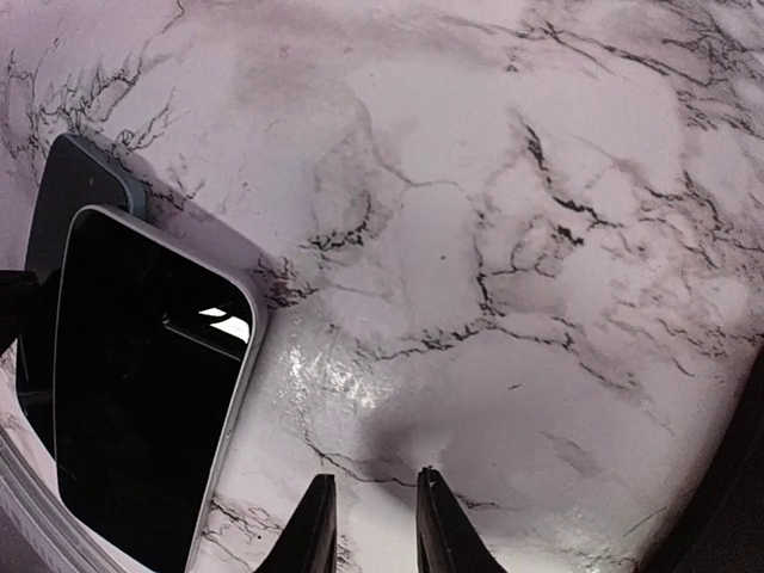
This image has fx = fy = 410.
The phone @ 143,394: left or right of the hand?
left
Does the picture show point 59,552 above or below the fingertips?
below
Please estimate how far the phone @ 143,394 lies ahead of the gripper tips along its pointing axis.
roughly 2 cm
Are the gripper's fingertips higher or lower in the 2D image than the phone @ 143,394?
lower
